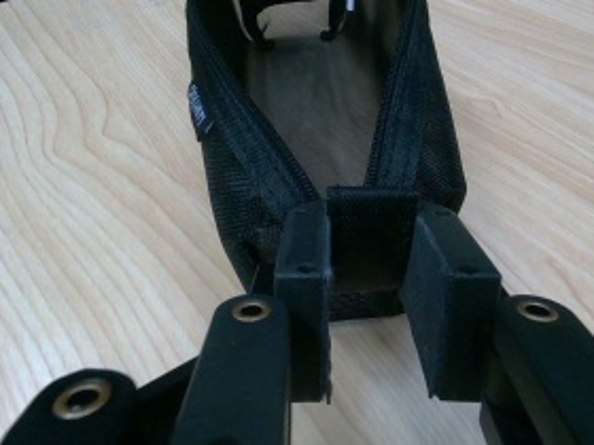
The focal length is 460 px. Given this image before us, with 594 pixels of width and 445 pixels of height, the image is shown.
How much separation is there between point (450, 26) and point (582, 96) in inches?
3.71

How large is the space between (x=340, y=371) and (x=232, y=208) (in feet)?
0.221

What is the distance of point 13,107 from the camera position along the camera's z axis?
0.864ft

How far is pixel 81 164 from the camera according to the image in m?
0.228

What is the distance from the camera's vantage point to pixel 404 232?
0.096 meters

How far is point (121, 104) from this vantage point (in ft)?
0.843

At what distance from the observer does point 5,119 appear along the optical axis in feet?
0.841

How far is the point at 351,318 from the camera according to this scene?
0.523 feet

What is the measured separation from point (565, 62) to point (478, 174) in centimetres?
11.2

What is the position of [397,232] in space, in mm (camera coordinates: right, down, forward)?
(21, 2, 96)

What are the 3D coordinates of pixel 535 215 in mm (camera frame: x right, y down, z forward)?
(100, -3, 186)

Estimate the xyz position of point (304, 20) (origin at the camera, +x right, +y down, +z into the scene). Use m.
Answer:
(0.005, -0.120, 0.272)

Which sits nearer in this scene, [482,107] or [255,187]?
[255,187]

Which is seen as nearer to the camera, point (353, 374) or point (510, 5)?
point (353, 374)

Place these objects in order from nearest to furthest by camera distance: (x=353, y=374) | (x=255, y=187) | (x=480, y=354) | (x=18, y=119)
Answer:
(x=480, y=354) < (x=255, y=187) < (x=353, y=374) < (x=18, y=119)

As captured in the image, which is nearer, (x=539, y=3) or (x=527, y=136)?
(x=527, y=136)

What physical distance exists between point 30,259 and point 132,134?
0.263ft

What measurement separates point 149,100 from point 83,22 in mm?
115

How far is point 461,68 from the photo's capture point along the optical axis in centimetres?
25.6

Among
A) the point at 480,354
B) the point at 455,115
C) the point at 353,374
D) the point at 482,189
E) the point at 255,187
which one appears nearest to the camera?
the point at 480,354

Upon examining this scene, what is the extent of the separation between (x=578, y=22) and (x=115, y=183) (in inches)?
11.41

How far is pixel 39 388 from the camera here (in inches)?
6.22

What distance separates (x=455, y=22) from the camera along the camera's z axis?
0.289 metres
